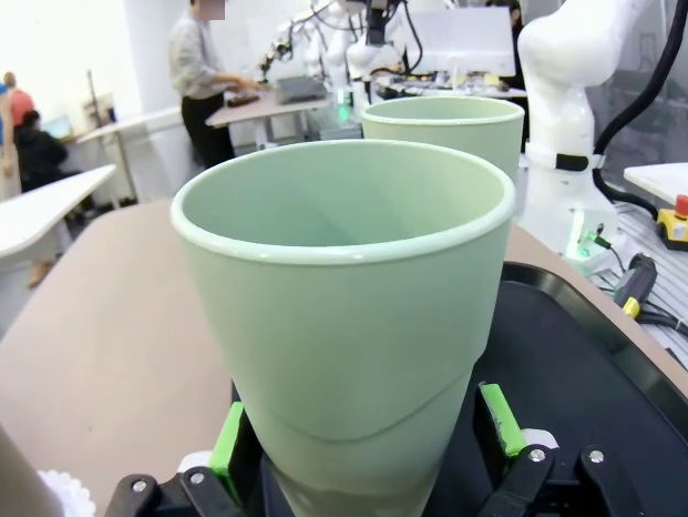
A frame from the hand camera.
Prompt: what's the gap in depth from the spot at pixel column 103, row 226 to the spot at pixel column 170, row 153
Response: 2.8 m

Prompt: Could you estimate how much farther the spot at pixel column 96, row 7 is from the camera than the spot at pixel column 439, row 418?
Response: 2.8 m

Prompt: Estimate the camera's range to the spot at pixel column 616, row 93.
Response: 2.7 m

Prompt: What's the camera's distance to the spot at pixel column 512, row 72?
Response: 1.7 m

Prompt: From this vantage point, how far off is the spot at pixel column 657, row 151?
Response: 2.5 m

